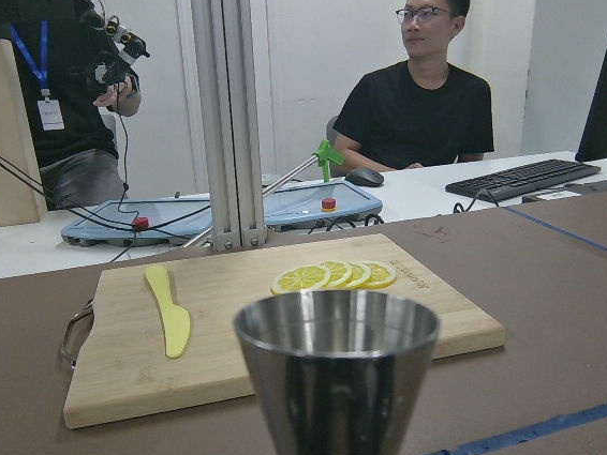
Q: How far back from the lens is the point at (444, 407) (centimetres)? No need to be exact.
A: Approximately 34cm.
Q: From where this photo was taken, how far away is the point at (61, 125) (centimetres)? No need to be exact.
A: Its depth is about 141cm.
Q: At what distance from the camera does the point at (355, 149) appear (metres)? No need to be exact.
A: Roughly 1.75m from the viewpoint.
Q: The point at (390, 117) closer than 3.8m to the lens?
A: yes
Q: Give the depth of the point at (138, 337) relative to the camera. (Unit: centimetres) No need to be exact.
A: Looks like 40cm.
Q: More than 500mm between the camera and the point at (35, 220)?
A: yes
